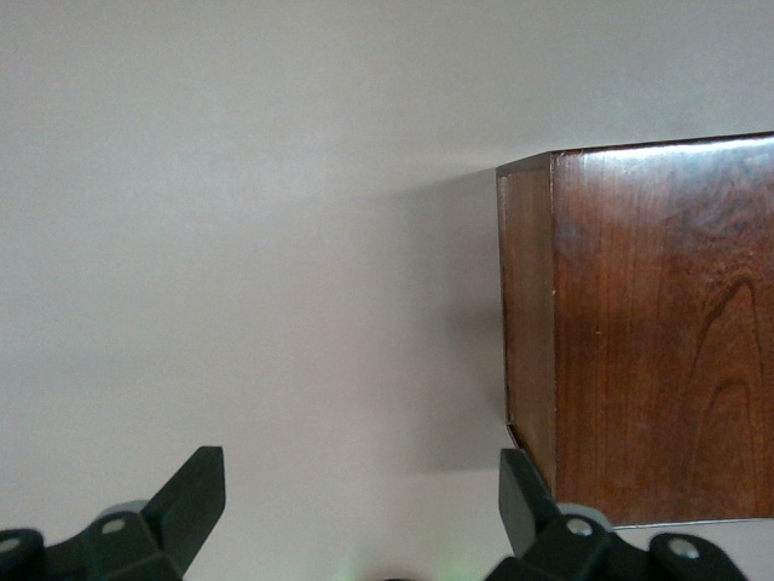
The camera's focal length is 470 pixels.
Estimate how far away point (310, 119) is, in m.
0.572
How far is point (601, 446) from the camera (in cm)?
41.6
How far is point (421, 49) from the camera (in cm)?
55.4
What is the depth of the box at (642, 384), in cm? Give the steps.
Physical size: about 33.5 cm
Endpoints: (634, 145), (648, 521)
Size in the image = sqrt((648 - 634)^2 + (521 - 145)^2) = 376 px
Depth = focal length * physical size / size in the image = 470 * 33.5 / 376 = 41.9 cm
